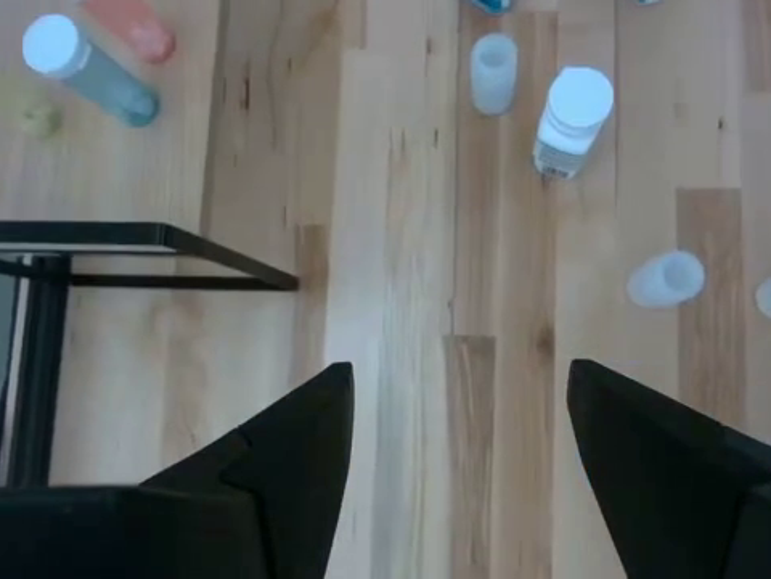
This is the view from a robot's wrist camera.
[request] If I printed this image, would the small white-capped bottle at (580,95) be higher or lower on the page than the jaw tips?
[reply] higher
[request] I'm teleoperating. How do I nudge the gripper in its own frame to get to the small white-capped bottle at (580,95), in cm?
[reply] 9.3 centimeters right; 6.2 centimeters up; 24.7 centimeters forward
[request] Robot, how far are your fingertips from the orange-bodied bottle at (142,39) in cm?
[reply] ~27.2 centimeters
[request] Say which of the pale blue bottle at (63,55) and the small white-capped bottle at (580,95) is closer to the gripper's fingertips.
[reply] the pale blue bottle
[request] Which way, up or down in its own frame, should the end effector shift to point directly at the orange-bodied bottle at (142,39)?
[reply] up
